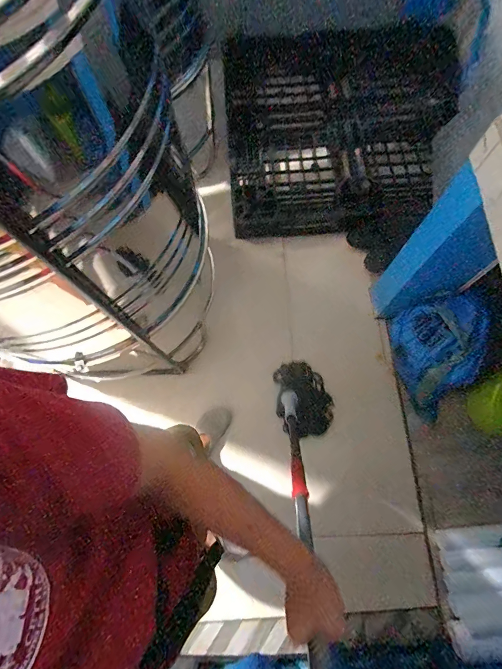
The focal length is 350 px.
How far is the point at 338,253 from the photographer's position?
1543 millimetres

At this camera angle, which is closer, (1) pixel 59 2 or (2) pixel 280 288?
(1) pixel 59 2

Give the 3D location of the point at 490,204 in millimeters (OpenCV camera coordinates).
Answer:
(491, -266, 726)

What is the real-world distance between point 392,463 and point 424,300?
631mm

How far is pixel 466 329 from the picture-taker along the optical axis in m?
1.085

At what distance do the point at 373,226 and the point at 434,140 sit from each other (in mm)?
399

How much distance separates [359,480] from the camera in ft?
4.549

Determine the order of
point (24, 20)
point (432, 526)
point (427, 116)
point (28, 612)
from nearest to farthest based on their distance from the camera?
point (28, 612)
point (24, 20)
point (432, 526)
point (427, 116)

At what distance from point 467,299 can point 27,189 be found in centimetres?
115.1

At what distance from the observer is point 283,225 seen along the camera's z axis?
1533 mm

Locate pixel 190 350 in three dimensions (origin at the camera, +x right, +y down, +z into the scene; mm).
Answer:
(-227, 60, 1324)

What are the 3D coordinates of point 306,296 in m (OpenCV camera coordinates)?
(0.249, -0.171, 1.591)

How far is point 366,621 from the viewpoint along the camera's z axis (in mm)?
1118

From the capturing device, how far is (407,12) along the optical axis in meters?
1.340

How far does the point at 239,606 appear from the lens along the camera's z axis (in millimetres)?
1179

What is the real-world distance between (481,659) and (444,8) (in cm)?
215.4

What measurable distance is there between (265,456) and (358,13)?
67.31 inches

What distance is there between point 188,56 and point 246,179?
1.523 feet

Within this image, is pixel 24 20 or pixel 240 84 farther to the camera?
pixel 240 84

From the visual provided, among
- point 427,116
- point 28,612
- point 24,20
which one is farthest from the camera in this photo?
point 427,116

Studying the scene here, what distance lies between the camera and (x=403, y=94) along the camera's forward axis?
4.758 ft

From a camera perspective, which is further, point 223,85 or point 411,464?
point 223,85

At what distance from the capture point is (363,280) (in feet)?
5.040
